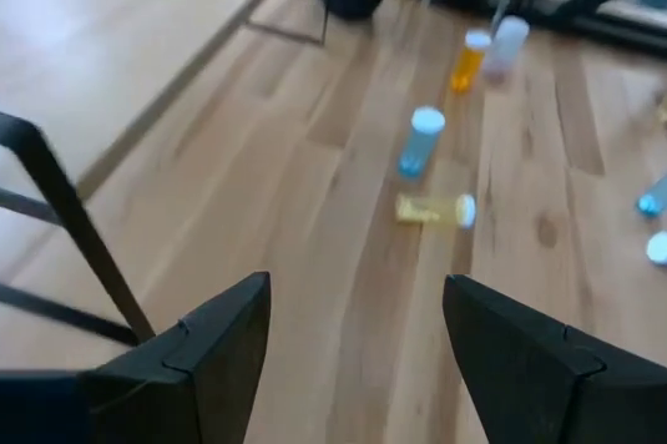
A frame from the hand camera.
Splitting the image with a vertical line between the yellow bottle at (476, 39) and the white cap at (665, 246), is the yellow bottle at (476, 39) in the right or left part?
Answer:
left
Is it false or true that the white cap at (665, 246) lies on the side of the blue bottle at (427, 119) opposite the right?
Answer:
false
Which way should the gripper move sideways to back away from the blue bottle at (427, 119), left or right, from the camera's view?
Answer:
left
